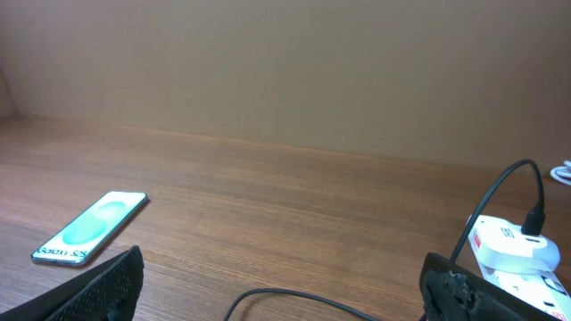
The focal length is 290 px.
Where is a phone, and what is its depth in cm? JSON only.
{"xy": [70, 248], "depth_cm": 34.3}
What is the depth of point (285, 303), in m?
0.288
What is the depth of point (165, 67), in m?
0.655
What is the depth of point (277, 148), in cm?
63.0
